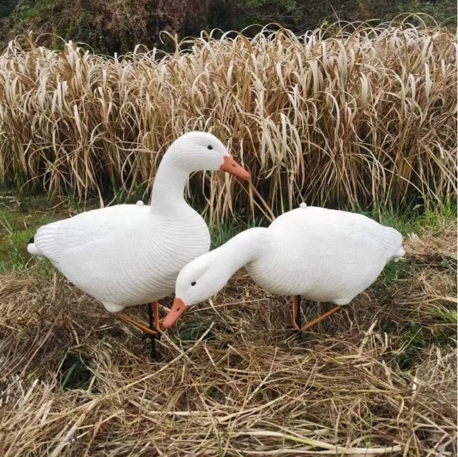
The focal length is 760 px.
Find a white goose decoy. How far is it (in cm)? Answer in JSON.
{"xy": [296, 260], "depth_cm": 186.4}
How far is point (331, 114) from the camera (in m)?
2.731
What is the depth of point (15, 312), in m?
2.258
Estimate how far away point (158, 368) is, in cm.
205.1
